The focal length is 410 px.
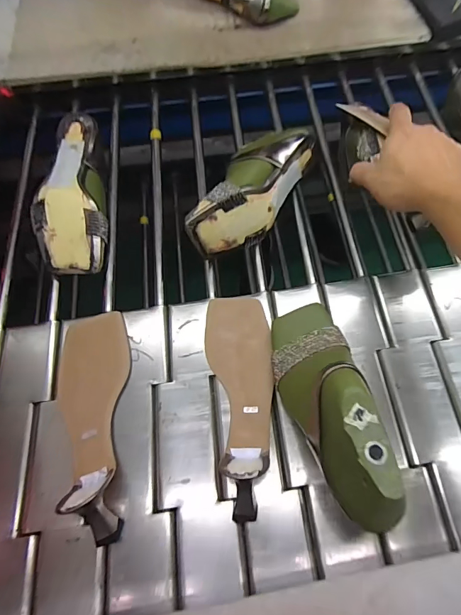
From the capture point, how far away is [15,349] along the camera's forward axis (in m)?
0.50

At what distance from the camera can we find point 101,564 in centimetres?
39.0

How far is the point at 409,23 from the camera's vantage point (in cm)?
64.1

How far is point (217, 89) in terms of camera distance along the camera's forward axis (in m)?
0.70

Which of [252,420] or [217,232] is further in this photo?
[217,232]

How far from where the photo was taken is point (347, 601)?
31.0 centimetres

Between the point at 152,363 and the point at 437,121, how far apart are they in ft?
1.89

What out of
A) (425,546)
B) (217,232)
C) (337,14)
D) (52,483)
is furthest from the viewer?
(337,14)

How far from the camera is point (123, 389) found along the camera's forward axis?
1.510ft

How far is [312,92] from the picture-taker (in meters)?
0.67

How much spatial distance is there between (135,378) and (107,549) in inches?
6.44

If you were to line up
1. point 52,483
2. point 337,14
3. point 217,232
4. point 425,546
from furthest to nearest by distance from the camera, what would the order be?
point 337,14
point 217,232
point 52,483
point 425,546

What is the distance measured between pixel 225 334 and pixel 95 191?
0.871ft

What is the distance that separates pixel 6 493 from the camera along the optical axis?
16.89 inches

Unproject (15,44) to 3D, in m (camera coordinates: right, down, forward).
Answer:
(-0.340, -0.420, 0.686)

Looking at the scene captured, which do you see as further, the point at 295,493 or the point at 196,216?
the point at 196,216

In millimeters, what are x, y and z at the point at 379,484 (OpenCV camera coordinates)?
(105, 124, 277)

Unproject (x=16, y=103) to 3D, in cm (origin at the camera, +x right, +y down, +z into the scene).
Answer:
(-32.8, -31.7, 66.6)

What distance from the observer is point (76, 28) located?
0.70 m

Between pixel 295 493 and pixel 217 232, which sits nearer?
pixel 295 493

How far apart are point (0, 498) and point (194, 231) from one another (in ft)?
1.10

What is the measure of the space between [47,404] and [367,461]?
0.34 m

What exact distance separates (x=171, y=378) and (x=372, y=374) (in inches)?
8.91
